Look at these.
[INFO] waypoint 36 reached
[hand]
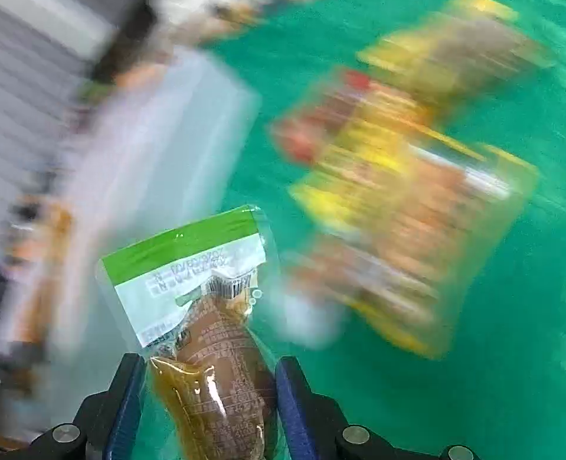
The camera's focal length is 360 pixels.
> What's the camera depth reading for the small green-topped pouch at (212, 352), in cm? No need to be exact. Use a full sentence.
The z-distance from the camera to the small green-topped pouch at (212, 352) is 11 cm.
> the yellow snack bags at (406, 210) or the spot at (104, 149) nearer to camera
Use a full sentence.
Of the yellow snack bags at (406, 210) and the spot at (104, 149), the camera is closer to the yellow snack bags at (406, 210).
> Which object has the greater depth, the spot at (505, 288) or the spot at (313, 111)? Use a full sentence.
In terms of distance to the camera, between the spot at (505, 288) and the spot at (313, 111) the larger belongs to the spot at (313, 111).
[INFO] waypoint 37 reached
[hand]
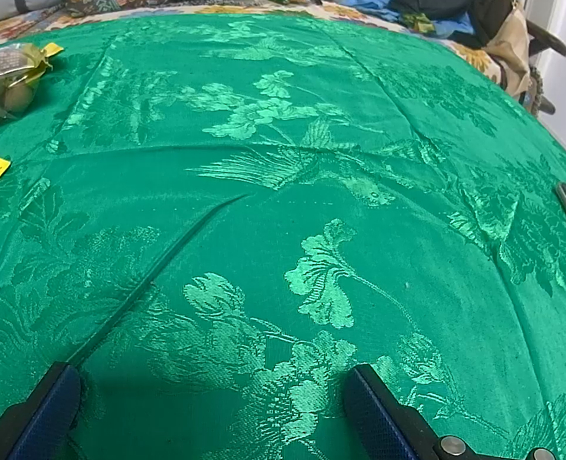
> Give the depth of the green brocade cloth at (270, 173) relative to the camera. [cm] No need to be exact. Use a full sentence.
The green brocade cloth at (270, 173) has a depth from the camera of 19 cm.
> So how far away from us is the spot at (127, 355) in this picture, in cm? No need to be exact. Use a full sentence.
The photo places the spot at (127, 355) at a depth of 11 cm.
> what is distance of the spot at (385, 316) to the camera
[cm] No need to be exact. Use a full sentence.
The photo places the spot at (385, 316) at a depth of 14 cm.
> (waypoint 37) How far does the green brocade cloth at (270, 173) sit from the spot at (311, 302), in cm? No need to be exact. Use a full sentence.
The Euclidean distance from the spot at (311, 302) to the green brocade cloth at (270, 173) measures 8 cm.
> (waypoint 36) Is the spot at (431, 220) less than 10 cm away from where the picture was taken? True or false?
False.
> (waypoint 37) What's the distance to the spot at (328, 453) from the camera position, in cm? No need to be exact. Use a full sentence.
From where the picture was taken, the spot at (328, 453) is about 10 cm away.
